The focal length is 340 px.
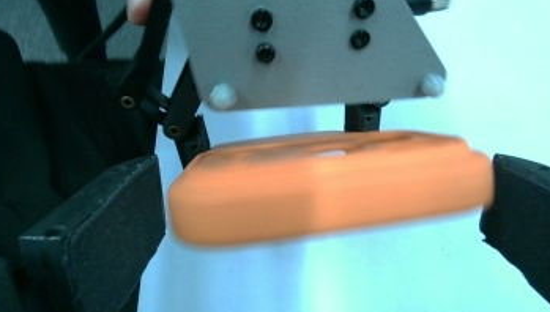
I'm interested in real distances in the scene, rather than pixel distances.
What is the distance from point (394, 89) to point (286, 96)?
0.024 meters

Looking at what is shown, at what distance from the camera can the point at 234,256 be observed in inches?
8.68

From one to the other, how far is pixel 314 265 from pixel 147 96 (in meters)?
0.147

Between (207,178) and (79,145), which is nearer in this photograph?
(207,178)

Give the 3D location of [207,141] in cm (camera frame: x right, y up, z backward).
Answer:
(-3.0, 0.7, -15.6)

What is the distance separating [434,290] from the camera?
218 millimetres

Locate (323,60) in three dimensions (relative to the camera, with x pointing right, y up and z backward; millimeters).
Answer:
(10, 20, -69)

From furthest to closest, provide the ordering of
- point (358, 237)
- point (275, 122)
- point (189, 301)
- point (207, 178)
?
point (275, 122), point (358, 237), point (189, 301), point (207, 178)

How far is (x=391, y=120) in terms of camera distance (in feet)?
0.873

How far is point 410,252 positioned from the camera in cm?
22.7

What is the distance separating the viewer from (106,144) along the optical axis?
31.8 centimetres

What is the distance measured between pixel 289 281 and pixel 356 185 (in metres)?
0.174

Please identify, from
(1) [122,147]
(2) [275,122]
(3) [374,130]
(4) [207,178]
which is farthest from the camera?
(1) [122,147]

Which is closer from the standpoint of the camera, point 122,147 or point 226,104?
point 226,104

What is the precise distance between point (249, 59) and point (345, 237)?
0.185 m

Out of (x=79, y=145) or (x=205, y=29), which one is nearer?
(x=205, y=29)

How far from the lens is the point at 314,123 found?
0.262 m

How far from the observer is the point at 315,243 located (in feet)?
0.742

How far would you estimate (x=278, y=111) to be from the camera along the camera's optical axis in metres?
0.265

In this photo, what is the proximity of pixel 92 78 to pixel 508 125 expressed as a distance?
0.410 meters

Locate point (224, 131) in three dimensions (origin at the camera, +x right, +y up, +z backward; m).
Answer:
(-0.037, 0.018, -0.255)

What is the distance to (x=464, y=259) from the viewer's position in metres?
0.227

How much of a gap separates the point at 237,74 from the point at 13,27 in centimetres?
134.1
